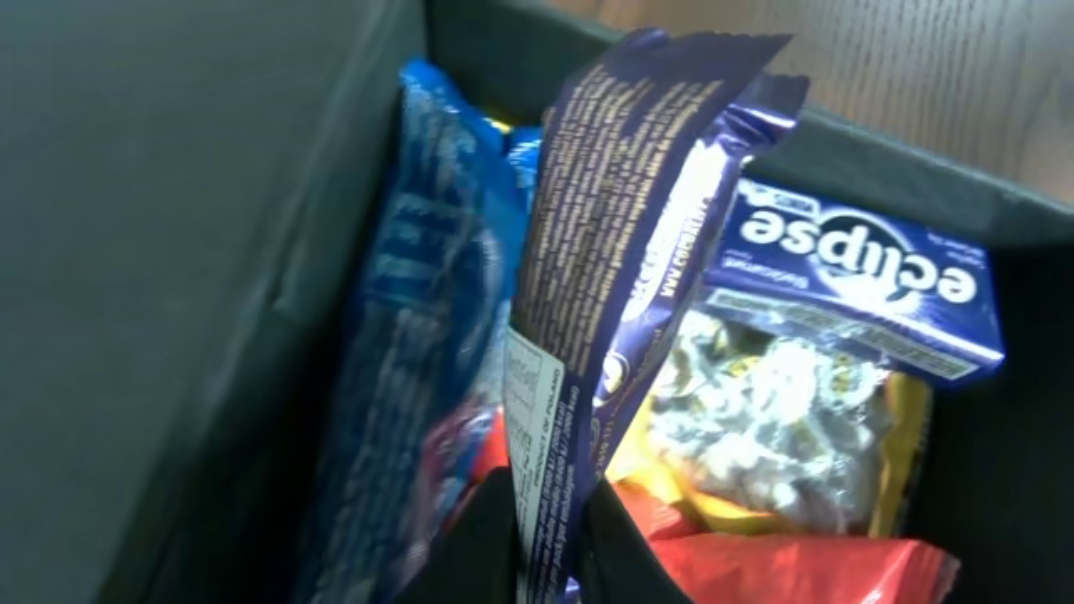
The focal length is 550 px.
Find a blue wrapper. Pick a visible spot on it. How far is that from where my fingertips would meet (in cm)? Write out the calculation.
Where the fingertips would meet: pixel (535, 495), depth ≈ 9.5 cm
Blue wrapper: pixel (829, 274), depth ≈ 13.3 cm
Ahead = object depth - fingertip depth = 13.3 - 9.5 = 3.8 cm
Right of the fingertips ≈ 7.2 cm
Down from the fingertips ≈ -4.1 cm
Straight-line distance = √(ahead² + right² + down²) = √(3.8² + 7.2² + (-4.1)²) = 9.1 cm
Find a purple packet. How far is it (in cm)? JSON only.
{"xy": [650, 140], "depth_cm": 6.6}
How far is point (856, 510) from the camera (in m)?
0.150
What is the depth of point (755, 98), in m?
0.069
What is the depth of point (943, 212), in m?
0.138
